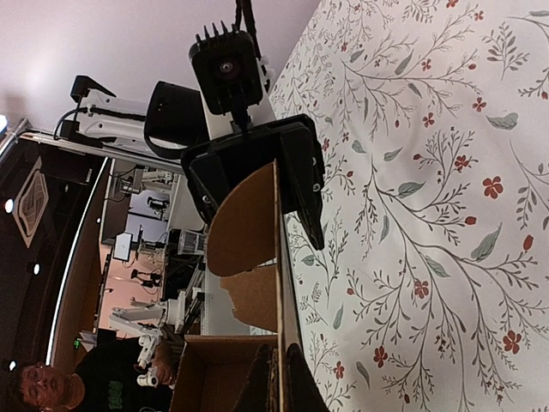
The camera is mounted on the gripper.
Q: distance between pixel <468, 91> and pixel <109, 294>? Use cm. Digits only.
400.3
So how far away from us is pixel <51, 305> in this picture? Use cm. Digits only.
321.9
how far apart pixel <158, 245> and pixel <51, 305>
Use cm. Digits only.
199.4
Is pixel <468, 91> farther from the camera than pixel <158, 245>?
no
Checking: how far is pixel <354, 198> from pixel <445, 202>? Use cm. Digits only.
12.1
Give me the range from the camera to pixel <353, 205>. Use cm. Digits only.
31.4
Which is closest to the camera between pixel <109, 294> and pixel <445, 202>?
pixel <445, 202>
I need to know if pixel <354, 198> is closer than 70 cm to the camera.
yes
